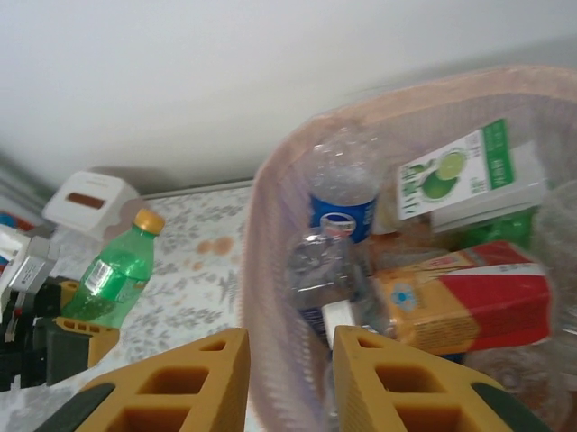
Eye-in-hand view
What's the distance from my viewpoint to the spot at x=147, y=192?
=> ~857 millimeters
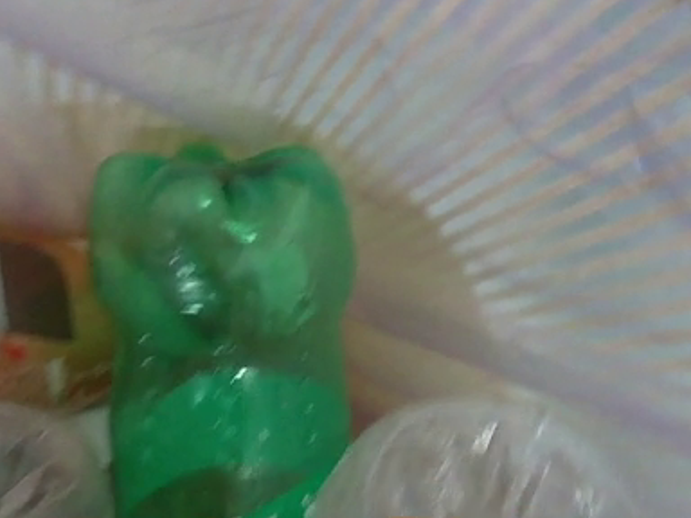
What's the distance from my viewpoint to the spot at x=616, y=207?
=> ~147 millimeters
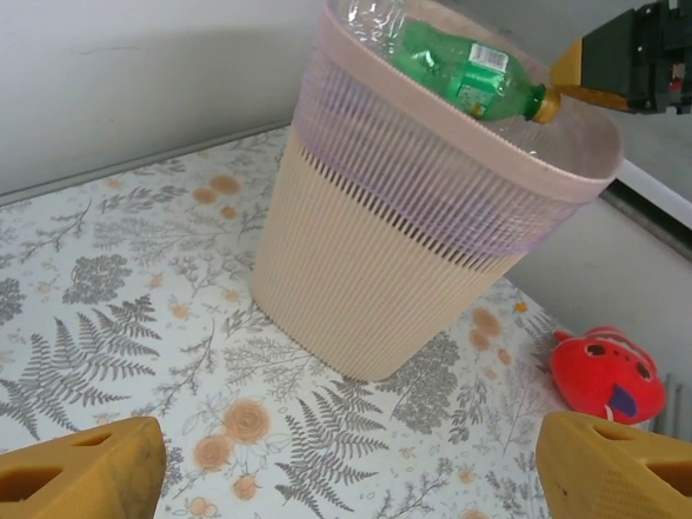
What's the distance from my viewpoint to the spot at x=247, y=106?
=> ~752 millimeters
